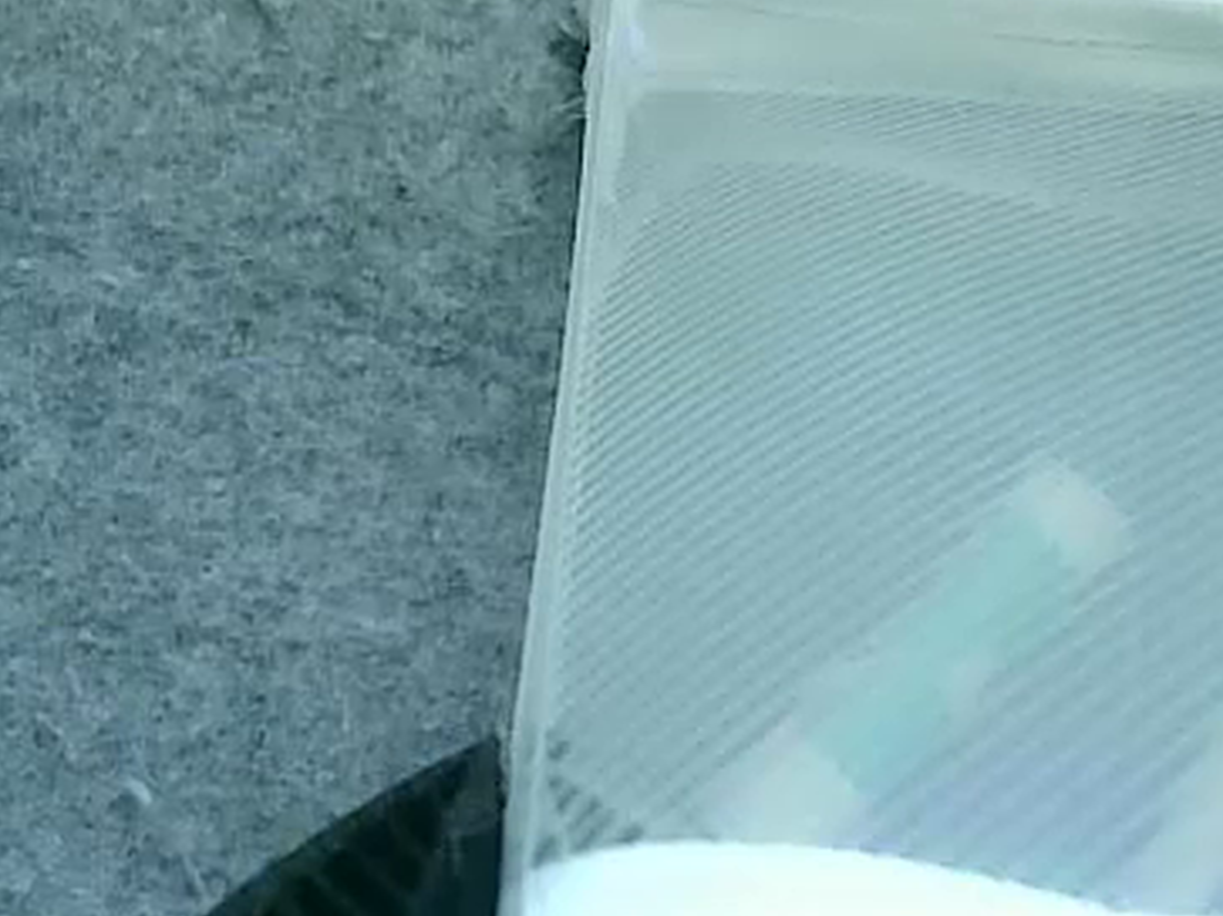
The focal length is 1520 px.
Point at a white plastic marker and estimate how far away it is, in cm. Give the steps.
Location: (881, 702)
Edge pixels: (874, 630), (963, 717)
Apparent size = sqrt((963 - 874)^2 + (717 - 630)^2) = 124 px
Actual size: about 1.9 cm
Distance from the camera = focal length * actual size / apparent size = 1520 * 1.9 / 124 = 23.3 cm
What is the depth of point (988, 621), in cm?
24.1
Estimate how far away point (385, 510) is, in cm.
25.1
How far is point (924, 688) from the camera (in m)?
0.238
